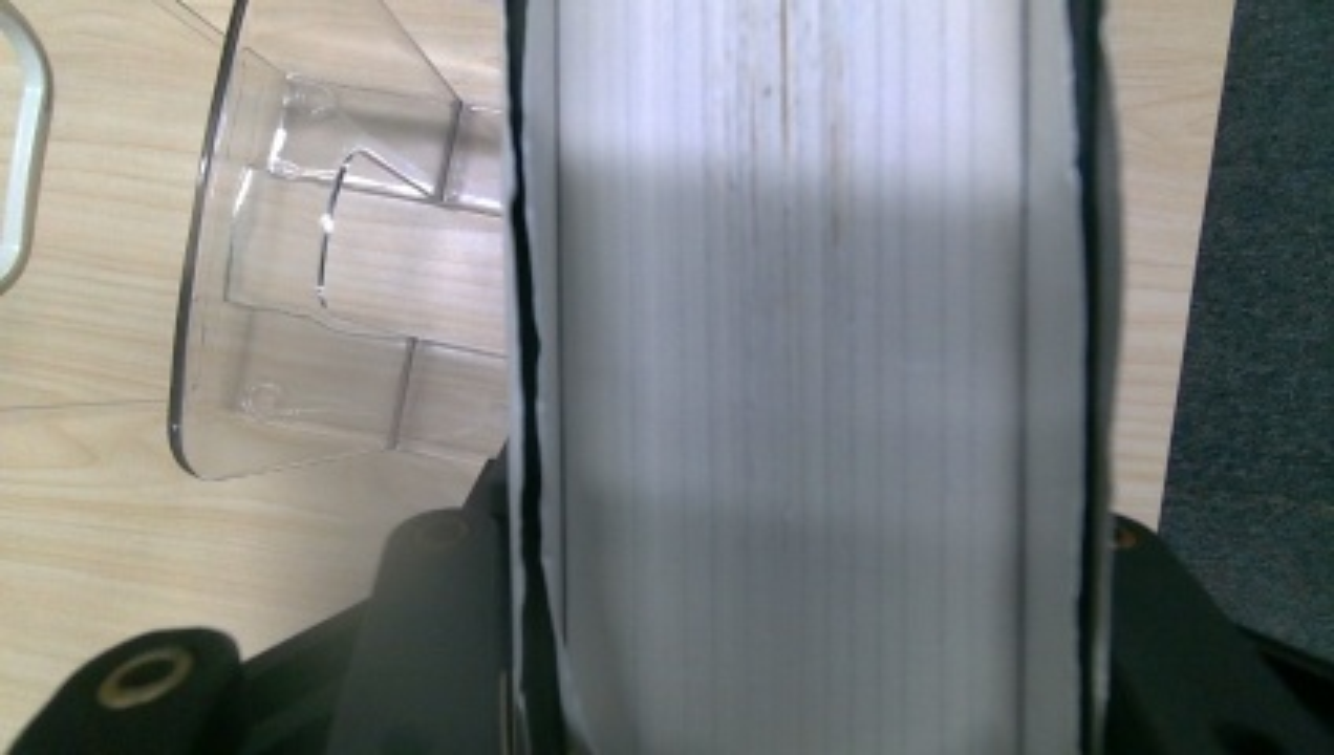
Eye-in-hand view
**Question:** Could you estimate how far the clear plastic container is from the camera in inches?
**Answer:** About 11.0 inches.

